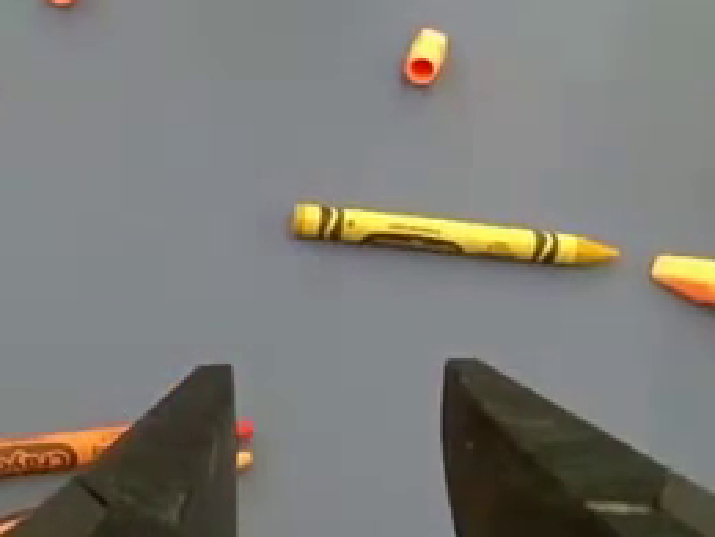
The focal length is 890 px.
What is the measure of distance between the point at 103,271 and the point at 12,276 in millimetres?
24

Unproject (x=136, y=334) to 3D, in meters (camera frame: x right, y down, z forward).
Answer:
(-0.057, 0.017, 0.227)

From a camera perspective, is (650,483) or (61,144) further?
(61,144)

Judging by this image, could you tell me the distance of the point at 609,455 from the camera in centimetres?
8.1

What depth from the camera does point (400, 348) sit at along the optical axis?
239 millimetres

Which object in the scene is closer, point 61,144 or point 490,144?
point 61,144

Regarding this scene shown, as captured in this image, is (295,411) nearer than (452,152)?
Yes

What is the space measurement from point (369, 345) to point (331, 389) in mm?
16

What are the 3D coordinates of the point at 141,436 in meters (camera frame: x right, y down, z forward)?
(-0.020, 0.016, 0.082)

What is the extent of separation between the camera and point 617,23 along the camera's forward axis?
1.029ft

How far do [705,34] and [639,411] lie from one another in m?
0.145

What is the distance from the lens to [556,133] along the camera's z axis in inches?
11.23

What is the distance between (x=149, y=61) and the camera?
0.888ft

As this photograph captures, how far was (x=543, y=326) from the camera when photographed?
0.821 ft

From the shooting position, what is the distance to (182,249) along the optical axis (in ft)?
0.790

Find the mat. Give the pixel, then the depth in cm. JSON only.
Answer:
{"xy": [446, 337], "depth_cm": 24.3}

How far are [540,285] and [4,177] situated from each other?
0.152 m

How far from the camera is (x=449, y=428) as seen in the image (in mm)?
103
